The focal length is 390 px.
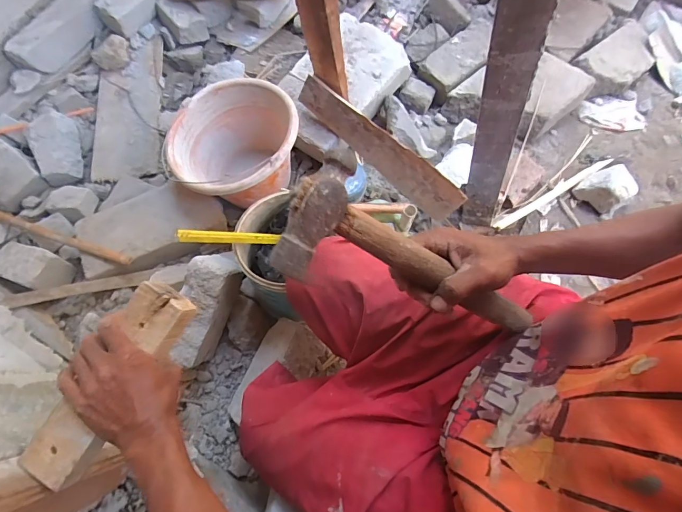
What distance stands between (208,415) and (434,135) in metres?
0.768

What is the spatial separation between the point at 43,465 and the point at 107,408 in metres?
0.106

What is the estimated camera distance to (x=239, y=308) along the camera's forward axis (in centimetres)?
75.7

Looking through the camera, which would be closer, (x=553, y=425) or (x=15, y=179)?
(x=553, y=425)

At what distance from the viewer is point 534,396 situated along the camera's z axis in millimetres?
346

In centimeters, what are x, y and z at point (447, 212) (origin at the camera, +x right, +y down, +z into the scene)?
(21.6, -8.8, 80.8)

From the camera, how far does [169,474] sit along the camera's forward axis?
1.088 ft

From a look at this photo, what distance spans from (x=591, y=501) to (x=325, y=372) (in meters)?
0.587

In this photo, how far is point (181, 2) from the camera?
96.2 centimetres

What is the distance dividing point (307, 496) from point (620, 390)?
1.333ft

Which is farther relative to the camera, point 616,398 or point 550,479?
point 550,479

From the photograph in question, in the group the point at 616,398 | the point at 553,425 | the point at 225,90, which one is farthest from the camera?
the point at 225,90

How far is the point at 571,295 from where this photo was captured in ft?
1.690

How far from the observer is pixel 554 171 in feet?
3.002

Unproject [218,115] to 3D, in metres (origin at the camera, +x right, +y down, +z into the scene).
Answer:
(-0.258, -0.294, 0.825)

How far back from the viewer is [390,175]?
2.703ft

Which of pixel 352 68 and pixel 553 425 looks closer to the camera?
pixel 553 425

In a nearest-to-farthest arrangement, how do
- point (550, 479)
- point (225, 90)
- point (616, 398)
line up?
point (616, 398) < point (550, 479) < point (225, 90)

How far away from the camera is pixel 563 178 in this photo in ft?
2.958

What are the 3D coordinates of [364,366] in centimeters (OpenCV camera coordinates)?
(2.9, 14.1, 50.1)

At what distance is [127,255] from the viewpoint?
2.453ft

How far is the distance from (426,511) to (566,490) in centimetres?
24.3

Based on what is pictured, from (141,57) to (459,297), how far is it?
3.311 feet
